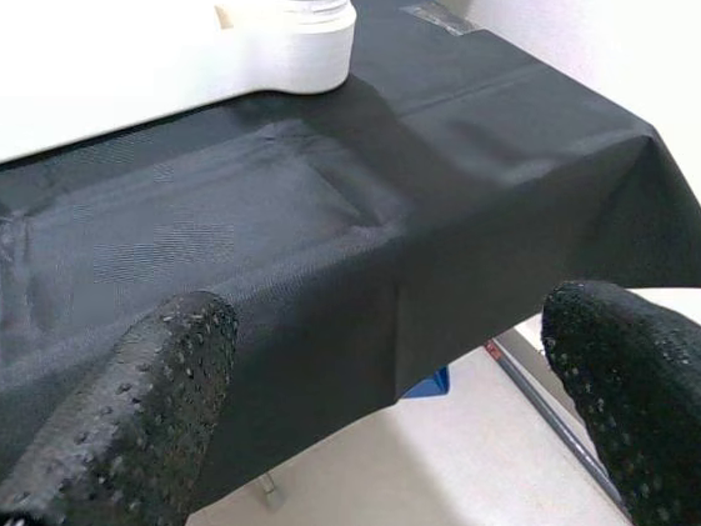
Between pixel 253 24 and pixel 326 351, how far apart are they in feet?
0.552

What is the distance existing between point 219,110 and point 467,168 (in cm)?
14.3

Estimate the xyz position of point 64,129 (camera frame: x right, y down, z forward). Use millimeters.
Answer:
(-145, -68, 261)

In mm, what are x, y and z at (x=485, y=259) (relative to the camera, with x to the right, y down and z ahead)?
(70, -2, 263)

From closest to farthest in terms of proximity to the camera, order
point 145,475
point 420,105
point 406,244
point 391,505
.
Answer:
point 145,475, point 406,244, point 420,105, point 391,505

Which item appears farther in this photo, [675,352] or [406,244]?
[406,244]

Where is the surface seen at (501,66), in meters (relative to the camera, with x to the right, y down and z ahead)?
(0.104, -0.134, 0.350)

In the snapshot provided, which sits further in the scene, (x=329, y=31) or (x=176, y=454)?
(x=329, y=31)

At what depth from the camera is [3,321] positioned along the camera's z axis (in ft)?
0.640

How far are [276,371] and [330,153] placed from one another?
0.382 ft

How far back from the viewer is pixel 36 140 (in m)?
0.259

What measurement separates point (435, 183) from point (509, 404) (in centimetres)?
76.0

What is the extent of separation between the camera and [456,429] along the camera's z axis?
2.857ft

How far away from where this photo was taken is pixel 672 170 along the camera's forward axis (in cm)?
30.0

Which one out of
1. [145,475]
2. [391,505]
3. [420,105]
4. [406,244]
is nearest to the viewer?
[145,475]

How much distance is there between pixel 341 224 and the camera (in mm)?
234

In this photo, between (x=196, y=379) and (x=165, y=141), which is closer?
(x=196, y=379)

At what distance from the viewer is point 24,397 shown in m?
0.179

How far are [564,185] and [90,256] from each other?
23.4 cm

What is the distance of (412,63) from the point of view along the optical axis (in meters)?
0.346

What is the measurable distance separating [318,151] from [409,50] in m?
0.140

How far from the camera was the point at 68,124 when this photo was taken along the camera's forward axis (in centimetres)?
26.1

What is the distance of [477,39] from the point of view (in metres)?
0.379
